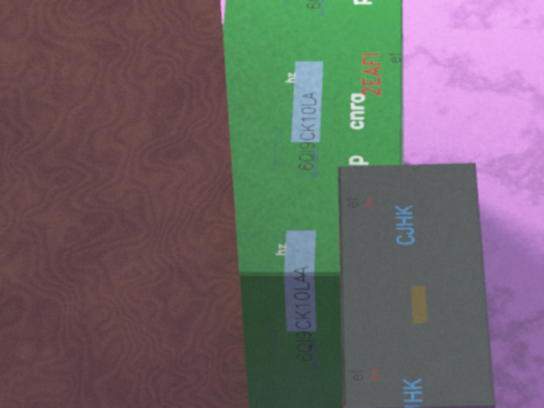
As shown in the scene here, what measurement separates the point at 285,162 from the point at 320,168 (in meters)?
0.012

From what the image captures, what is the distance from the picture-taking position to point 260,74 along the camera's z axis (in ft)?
2.835

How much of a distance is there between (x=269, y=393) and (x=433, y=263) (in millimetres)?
161

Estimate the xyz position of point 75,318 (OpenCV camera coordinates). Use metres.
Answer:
(-0.050, 0.029, 0.651)

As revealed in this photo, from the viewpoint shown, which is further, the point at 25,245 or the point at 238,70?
the point at 238,70

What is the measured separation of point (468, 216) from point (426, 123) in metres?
0.291

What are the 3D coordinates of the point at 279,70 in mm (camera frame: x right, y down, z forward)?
(2, -45, 865)

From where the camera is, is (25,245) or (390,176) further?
(390,176)

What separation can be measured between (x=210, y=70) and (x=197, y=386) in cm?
10.8

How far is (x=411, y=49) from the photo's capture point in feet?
3.337

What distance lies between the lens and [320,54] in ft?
2.855

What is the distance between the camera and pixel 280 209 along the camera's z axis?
81.4cm

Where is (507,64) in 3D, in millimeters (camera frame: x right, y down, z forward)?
(93, -56, 1008)

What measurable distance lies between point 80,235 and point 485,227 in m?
0.332

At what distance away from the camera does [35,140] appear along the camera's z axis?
608 mm

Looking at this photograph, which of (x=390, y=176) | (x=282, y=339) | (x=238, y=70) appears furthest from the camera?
(x=238, y=70)

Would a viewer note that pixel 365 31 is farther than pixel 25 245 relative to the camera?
Yes

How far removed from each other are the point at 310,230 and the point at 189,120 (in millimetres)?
191

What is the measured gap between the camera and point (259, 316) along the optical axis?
0.806 m

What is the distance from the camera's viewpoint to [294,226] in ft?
2.651

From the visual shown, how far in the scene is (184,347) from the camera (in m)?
0.672

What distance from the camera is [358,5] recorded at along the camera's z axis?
0.889 m

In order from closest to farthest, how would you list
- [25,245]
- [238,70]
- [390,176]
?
[25,245]
[390,176]
[238,70]
